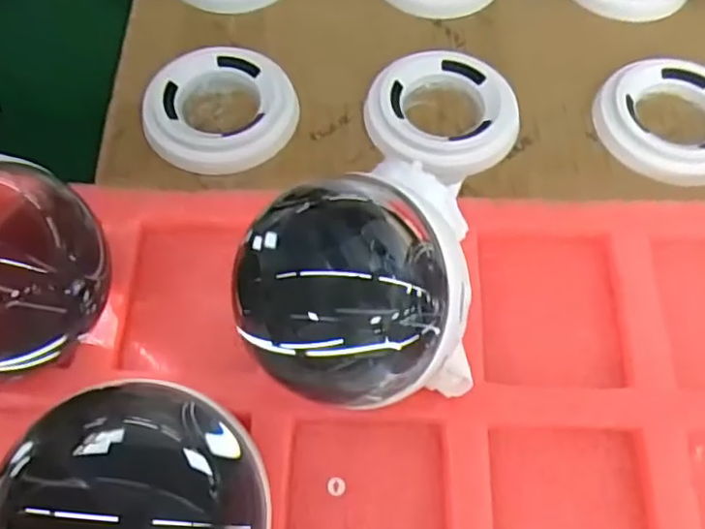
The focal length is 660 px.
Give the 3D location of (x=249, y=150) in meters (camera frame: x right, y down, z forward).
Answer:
(-0.047, -0.052, 0.299)

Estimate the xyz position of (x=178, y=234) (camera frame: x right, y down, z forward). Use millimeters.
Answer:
(-71, -12, 269)

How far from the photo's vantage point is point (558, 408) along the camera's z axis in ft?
0.788

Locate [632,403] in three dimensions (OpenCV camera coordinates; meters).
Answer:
(0.101, 0.050, 0.238)

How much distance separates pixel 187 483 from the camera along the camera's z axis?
18.3 centimetres

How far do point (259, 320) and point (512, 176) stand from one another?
0.508ft

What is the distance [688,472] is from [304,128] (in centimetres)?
21.3

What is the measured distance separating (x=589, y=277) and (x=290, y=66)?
0.588 feet

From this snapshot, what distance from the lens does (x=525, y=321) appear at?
0.256 meters

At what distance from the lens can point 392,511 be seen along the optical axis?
230 millimetres

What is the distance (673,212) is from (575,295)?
5.5cm

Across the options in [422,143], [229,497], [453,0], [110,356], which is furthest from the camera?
[453,0]

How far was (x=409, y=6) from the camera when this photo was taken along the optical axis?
35.1 cm

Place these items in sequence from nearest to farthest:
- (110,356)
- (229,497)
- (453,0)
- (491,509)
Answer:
(229,497), (491,509), (110,356), (453,0)

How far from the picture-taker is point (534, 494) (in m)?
0.232

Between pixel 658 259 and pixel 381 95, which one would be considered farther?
pixel 381 95

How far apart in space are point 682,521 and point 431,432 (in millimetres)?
87

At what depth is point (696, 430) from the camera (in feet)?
0.770

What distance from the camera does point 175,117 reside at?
307mm

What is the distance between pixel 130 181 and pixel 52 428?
14.5cm

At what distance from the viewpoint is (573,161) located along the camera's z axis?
1.012 feet

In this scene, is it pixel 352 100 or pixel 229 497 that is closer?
pixel 229 497

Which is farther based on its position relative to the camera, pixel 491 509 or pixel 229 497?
pixel 491 509
